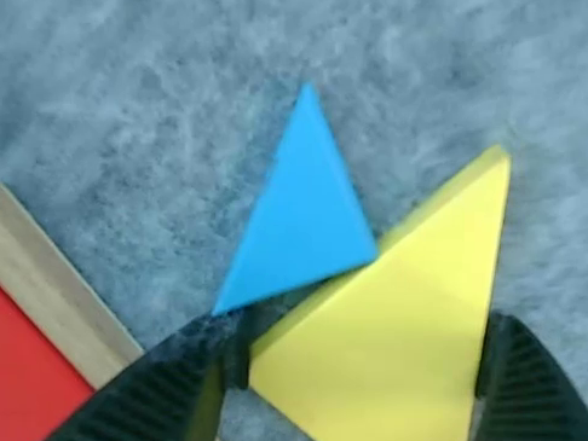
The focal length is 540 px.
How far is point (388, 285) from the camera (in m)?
0.103
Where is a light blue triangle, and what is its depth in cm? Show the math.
Location: (299, 209)
Edge pixels: (259, 197), (375, 244)
Size in pixels = √((375 - 259)² + (244 - 197)²) = 125 px
Actual size ≈ 2.3 cm
Distance from the camera = focal length · actual size / size in pixels = 540 · 2.3 / 125 = 9.9 cm
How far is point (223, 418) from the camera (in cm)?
12.7
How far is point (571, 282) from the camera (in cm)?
11.1
